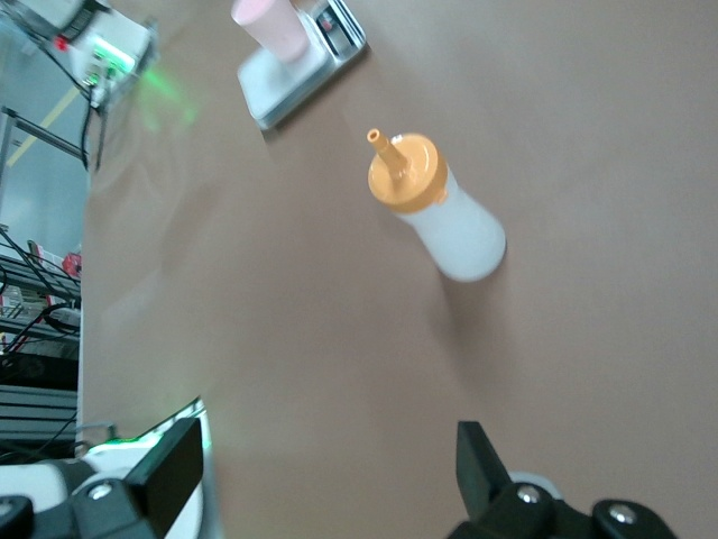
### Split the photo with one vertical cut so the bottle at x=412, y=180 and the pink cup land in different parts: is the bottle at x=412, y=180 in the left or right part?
right

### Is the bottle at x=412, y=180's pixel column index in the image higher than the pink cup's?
yes

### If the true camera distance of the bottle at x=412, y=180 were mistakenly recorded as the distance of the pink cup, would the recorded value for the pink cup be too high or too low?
too low

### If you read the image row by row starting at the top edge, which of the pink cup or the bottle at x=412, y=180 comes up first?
the pink cup

